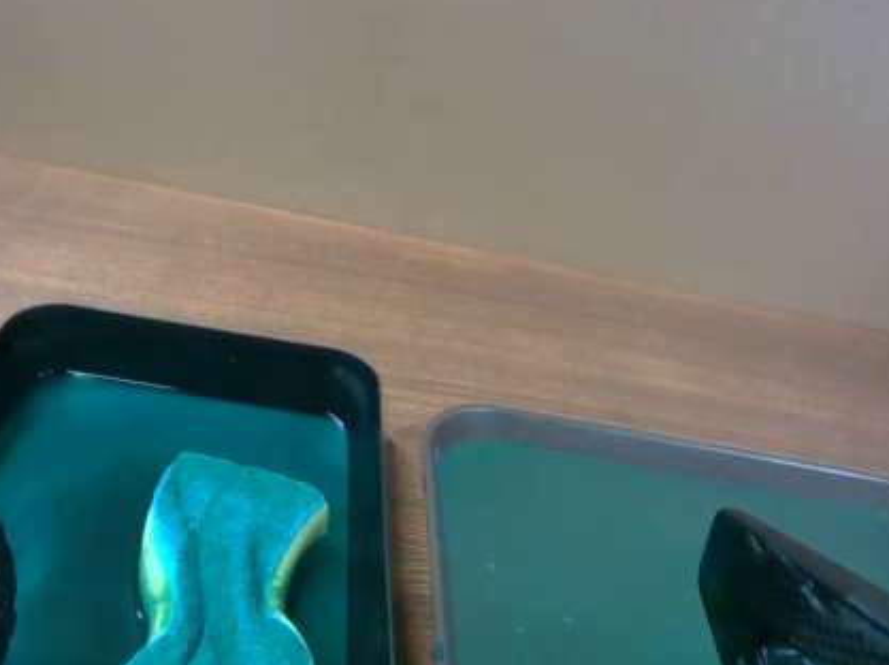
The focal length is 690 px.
Q: L/R offset to the green sponge from the tips?
A: Left by 0.047 m.
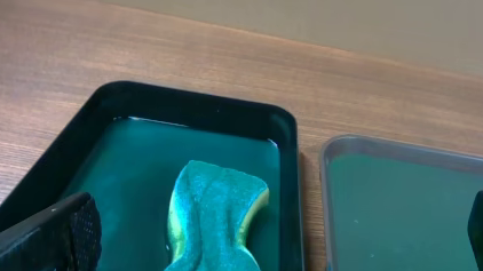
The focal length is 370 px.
Q: L/R offset to the green sponge from the tips?
A: Left by 0.047 m.
